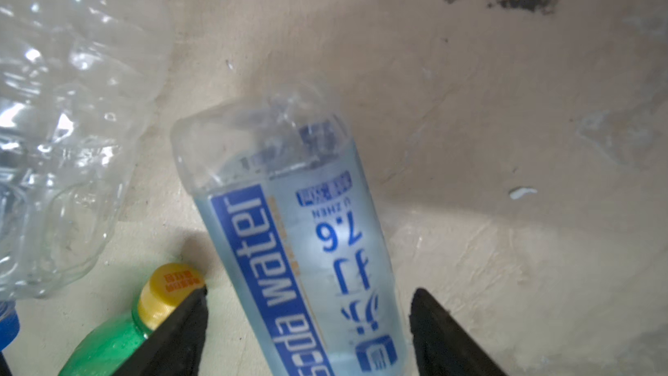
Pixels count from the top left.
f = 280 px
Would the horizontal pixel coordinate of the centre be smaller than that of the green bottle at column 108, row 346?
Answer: No.
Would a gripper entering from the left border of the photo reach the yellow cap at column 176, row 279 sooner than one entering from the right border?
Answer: Yes.
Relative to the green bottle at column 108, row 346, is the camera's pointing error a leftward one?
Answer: No.
